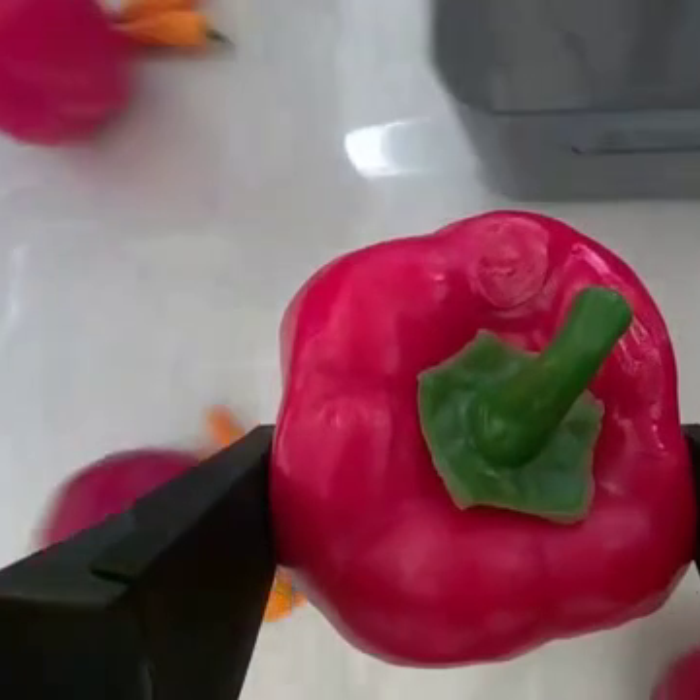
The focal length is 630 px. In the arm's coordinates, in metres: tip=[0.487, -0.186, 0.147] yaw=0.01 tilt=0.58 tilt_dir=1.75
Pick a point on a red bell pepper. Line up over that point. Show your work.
Red bell pepper: pixel (487, 438)
Where the gripper would land: (479, 466)
Error right in the image: about 0.001 m
Error up in the image: about 0.003 m
Image right, in the arm's axes = (cos(yaw), sin(yaw)) = (cos(0.01), sin(0.01)) = (1.000, 0.010)
Image up, in the arm's axes = (-sin(yaw), cos(yaw)) = (-0.010, 1.000)
Move = error right * image right + error up * image up = 0.001 * (1.000, 0.010) + 0.003 * (-0.010, 1.000) = (0.001, 0.003) m
Target = tip + move = (0.487, -0.186) + (0.001, 0.003) = (0.488, -0.183) m
Length of the move = sqrt(0.001^2 + 0.003^2) = 0.003 m
Lined up before the move (within 0.02 m)? 0.003 < 0.02, so yes
